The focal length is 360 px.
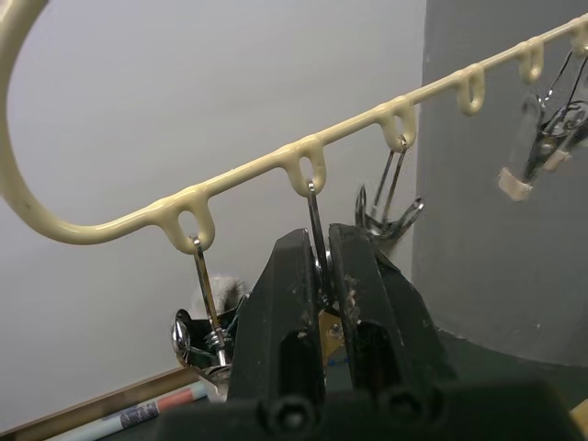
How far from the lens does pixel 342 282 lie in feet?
0.245

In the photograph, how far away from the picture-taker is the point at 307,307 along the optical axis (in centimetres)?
7.0

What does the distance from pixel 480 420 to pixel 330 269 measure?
0.055 m

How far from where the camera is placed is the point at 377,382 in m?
0.063

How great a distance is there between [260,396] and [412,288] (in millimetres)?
38

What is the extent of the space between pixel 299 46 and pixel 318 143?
0.635m

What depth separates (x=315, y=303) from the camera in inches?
2.85

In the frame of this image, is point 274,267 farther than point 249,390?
Yes

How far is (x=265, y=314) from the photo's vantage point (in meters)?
0.069

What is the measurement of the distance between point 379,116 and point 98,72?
596 mm

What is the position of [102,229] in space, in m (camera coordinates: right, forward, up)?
(-0.058, 0.108, -0.003)

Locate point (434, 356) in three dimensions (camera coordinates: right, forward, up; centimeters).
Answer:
(2.4, 6.2, -2.3)

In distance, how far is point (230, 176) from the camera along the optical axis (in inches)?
4.45

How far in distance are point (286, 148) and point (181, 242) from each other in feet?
0.142

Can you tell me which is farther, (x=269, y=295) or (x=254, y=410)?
(x=269, y=295)

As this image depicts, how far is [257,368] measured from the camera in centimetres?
6.1

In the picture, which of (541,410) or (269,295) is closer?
(541,410)

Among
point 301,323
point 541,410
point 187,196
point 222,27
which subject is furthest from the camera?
point 222,27

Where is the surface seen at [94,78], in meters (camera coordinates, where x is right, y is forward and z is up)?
(-0.325, 0.575, 0.228)

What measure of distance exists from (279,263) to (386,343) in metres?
0.031

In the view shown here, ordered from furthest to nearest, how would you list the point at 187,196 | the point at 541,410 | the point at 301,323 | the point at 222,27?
the point at 222,27, the point at 187,196, the point at 301,323, the point at 541,410

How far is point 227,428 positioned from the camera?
48 millimetres

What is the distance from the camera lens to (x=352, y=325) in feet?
0.215
